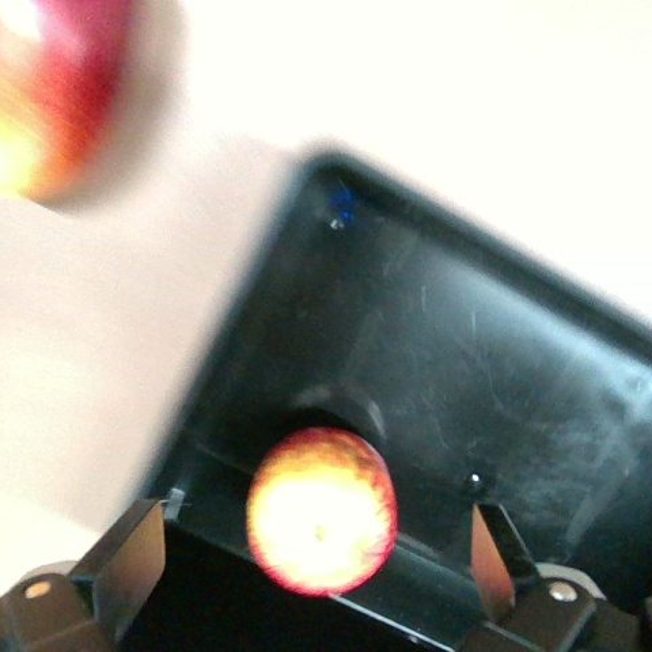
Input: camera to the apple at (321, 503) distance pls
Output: Depth: 228 millimetres.
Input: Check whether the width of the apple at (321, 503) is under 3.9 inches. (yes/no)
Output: yes
